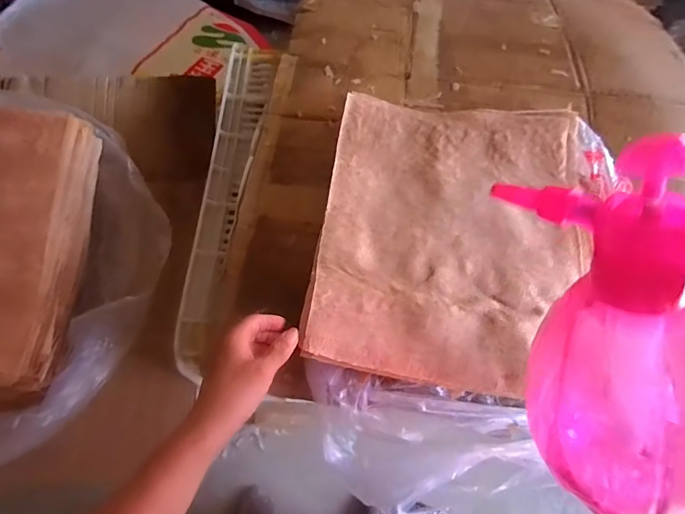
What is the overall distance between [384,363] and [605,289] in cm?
23.1

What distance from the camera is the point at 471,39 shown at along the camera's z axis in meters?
0.757

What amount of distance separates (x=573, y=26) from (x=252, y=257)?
770mm

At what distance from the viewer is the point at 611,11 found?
2.880 ft

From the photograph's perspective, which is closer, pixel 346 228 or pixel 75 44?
pixel 346 228

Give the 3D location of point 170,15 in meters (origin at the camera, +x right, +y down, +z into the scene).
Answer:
(-0.626, -0.876, 1.481)

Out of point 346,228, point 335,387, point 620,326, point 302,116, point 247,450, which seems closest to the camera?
point 620,326

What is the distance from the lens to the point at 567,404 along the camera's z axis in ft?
1.023

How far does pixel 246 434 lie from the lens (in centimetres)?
123.1

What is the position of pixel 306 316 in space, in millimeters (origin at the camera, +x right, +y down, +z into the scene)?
(-39, 62, 435)

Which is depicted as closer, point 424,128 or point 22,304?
point 22,304

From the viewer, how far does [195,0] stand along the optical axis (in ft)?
5.030

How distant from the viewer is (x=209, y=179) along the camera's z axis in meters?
0.619

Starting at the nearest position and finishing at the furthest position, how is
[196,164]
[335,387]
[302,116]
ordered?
[335,387] < [302,116] < [196,164]

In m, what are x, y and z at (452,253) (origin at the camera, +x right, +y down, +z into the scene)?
(0.131, -0.005, 0.507)

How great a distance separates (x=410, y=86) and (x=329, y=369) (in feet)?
1.578

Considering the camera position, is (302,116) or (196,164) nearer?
(302,116)

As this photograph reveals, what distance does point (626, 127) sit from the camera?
0.672 meters

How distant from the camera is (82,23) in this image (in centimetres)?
131.5

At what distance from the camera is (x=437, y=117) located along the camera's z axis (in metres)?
0.618

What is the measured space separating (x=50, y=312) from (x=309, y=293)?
1.169 ft

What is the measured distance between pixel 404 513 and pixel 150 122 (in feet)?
2.479

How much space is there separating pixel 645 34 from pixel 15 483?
1.839m
